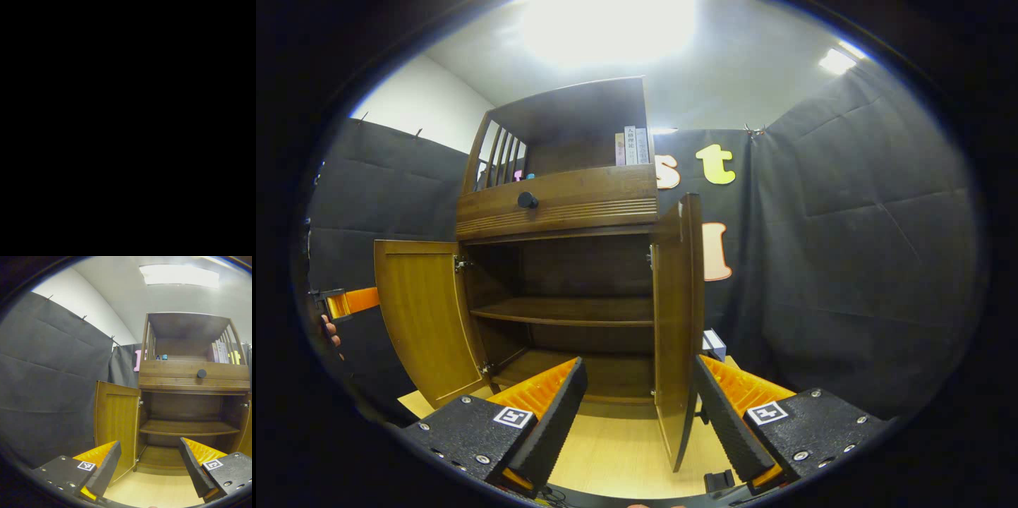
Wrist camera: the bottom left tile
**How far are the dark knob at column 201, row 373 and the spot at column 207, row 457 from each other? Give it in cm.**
Around 18.4 centimetres, point to point.

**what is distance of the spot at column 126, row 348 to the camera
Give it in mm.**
Estimated at 632 millimetres.

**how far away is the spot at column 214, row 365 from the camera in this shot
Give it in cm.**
About 18.7 centimetres.

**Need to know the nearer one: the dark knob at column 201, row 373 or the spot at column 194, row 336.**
the dark knob at column 201, row 373

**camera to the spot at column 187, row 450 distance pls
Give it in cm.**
Around 8.5 centimetres.

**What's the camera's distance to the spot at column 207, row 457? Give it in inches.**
Approximately 2.3 inches.

